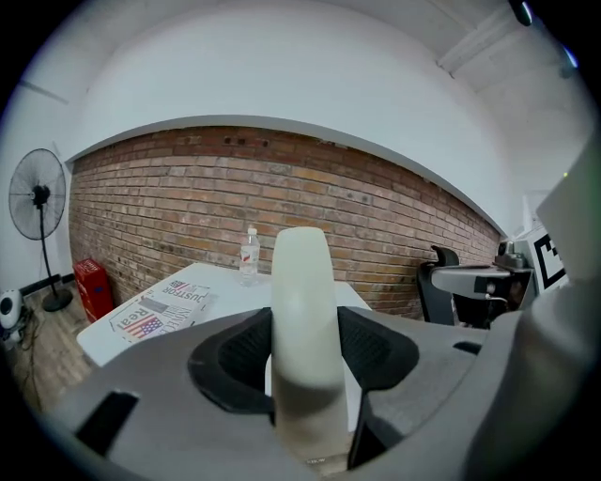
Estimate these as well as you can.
<question>Of the handset @ (x=303, y=319) and point (x=368, y=279), is the latter farther from the camera? (yes/no)</question>
<answer>yes</answer>
<question>I'm wondering how far point (x=368, y=279) is from the handset @ (x=303, y=319). I need it in mm. Tell me briefly.</question>
<answer>They're about 792 millimeters apart.</answer>
<question>Find which of point (x=304, y=292) and point (x=254, y=302) lies farther from the camera. Tell me briefly.</question>
<answer>It would be point (x=254, y=302).</answer>
<question>Please tell me the depth of point (x=434, y=252) as seen from the camera. I need it in mm. Tell me briefly.</question>
<answer>Approximately 797 millimeters.</answer>
<question>How far does point (x=331, y=356) sit from point (x=315, y=372) in mm? Tell me briefly.</question>
<answer>It comes to 14 millimeters.</answer>
